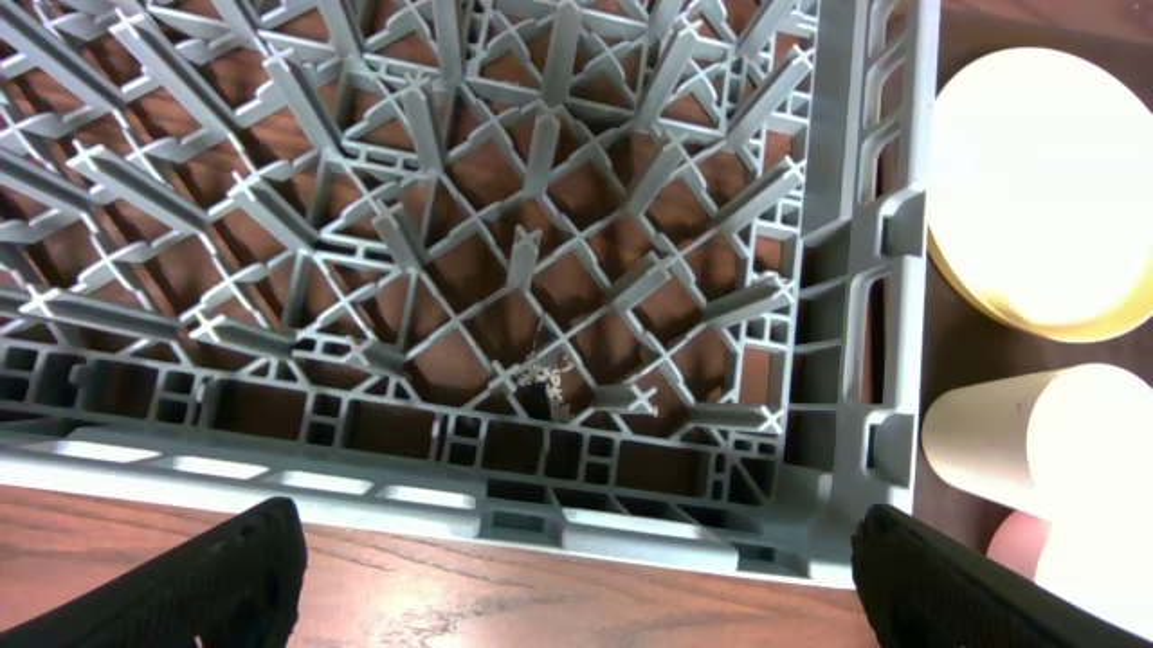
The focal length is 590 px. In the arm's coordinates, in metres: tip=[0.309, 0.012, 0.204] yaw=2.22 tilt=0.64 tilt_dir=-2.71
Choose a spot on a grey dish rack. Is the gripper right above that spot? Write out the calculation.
Grey dish rack: pixel (730, 492)
Where the gripper would land: (510, 458)
Offset right in the image ≈ 0.116 m
Offset up in the image ≈ -0.016 m
Image right, in the arm's axes = (cos(yaw), sin(yaw)) = (cos(2.22), sin(2.22)) = (-0.605, 0.797)
Image up, in the arm's axes = (-sin(yaw), cos(yaw)) = (-0.797, -0.605)
Move = offset right × image right + offset up × image up = 0.116 × (-0.605, 0.797) + (-0.016) × (-0.797, -0.605) = (-0.057, 0.102) m
Target = tip + move = (0.309, 0.012) + (-0.057, 0.102) = (0.252, 0.114) m
Distance to move = √((-0.057)² + 0.102²) = 0.117 m
Lined up (within 0.02 m)? 0.117 ≥ 0.02, so no
